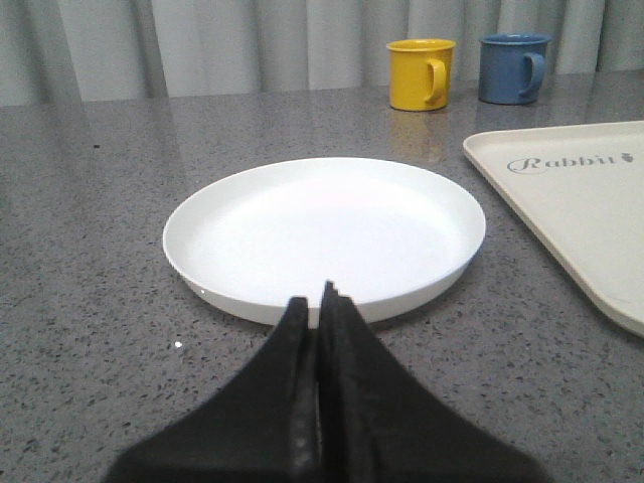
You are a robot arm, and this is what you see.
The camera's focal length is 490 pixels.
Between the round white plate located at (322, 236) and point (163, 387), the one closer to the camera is point (163, 387).
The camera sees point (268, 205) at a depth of 0.349 metres.
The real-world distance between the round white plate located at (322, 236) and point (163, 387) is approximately 0.135 metres.
